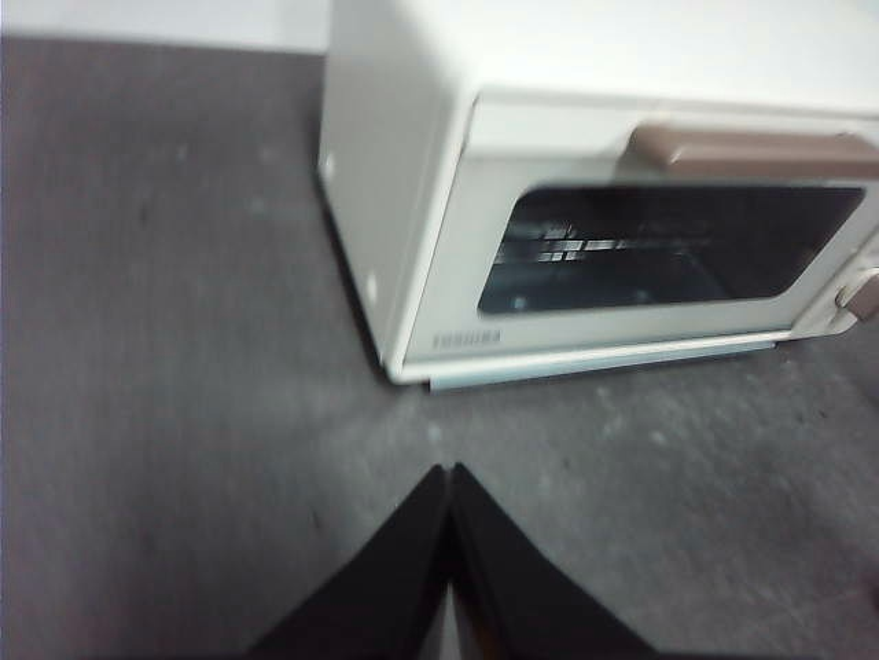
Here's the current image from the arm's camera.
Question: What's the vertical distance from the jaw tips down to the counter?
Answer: 18.9 cm

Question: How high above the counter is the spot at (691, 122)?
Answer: 19.5 cm

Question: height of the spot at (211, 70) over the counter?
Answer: 0.0 cm

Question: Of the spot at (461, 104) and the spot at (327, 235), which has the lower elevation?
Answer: the spot at (327, 235)

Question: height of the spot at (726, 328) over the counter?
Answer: 4.3 cm

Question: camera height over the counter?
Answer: 29.4 cm

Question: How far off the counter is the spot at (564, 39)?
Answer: 20.8 cm

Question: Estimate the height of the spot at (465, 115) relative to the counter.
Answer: 18.9 cm

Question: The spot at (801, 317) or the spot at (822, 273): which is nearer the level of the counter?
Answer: the spot at (801, 317)

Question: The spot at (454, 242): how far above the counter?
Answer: 12.5 cm

